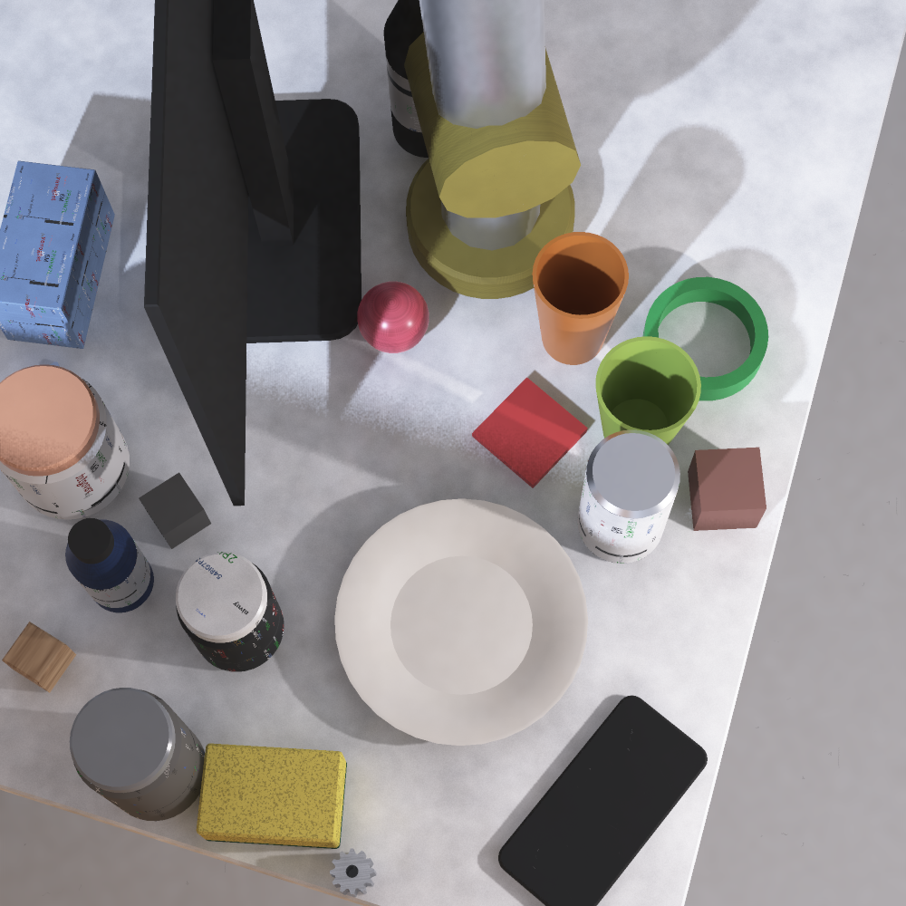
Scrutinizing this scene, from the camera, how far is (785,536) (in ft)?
7.28

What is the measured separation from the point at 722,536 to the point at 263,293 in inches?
16.29

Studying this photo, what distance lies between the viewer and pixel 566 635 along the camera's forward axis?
4.069 ft

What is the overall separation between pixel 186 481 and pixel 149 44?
0.40 meters

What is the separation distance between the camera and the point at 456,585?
1266mm

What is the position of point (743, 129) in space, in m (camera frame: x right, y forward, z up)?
(0.244, 1.401, 0.272)

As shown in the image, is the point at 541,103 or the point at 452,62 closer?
the point at 452,62

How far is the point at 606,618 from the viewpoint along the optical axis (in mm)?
1260

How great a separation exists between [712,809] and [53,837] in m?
0.83

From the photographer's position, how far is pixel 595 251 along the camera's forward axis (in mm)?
1259

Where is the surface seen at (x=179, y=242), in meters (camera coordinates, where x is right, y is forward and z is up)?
(-0.157, 0.957, 0.121)

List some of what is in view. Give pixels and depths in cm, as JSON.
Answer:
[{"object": "block", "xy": [727, 488], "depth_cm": 124.2}, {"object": "box", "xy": [52, 253], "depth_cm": 128.7}]

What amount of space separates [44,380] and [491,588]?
0.36 metres

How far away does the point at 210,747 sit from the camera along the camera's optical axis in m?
1.19

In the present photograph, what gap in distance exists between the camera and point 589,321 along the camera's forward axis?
1228 mm

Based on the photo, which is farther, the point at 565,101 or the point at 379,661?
the point at 565,101

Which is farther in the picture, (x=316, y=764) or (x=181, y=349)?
(x=316, y=764)

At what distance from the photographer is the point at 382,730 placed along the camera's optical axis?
4.047 feet
